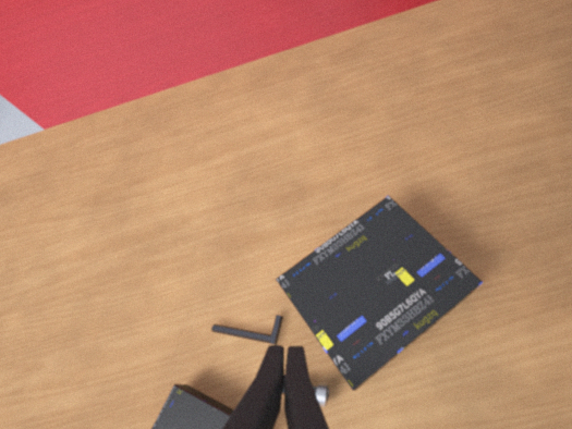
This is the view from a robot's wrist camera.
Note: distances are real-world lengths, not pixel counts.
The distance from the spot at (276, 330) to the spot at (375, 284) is 74 millimetres.
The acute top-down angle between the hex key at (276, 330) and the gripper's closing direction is 11 degrees.
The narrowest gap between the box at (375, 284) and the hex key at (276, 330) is 11 millimetres.
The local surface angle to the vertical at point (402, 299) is 90 degrees.
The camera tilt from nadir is 33 degrees.
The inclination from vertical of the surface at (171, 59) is 0 degrees.
